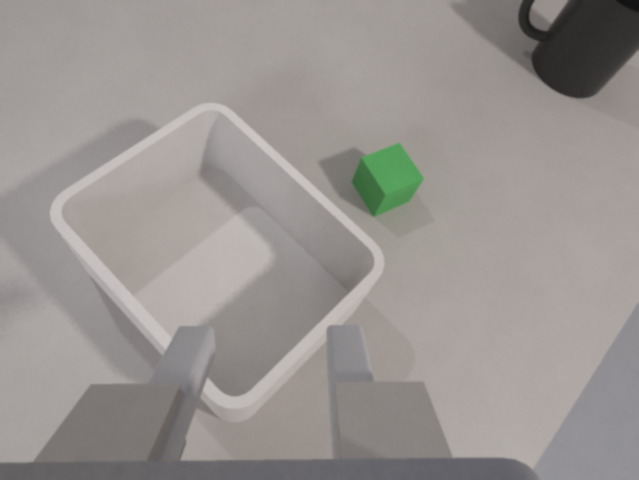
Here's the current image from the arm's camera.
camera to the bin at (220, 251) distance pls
about 0.355 m
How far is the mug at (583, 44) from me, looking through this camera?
about 0.434 m
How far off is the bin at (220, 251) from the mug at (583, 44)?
about 0.359 m
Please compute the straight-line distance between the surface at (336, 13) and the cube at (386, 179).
about 0.211 m
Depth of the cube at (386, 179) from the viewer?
about 0.364 m
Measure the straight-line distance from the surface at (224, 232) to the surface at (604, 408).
about 0.987 m
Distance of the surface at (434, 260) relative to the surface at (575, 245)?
about 0.125 m
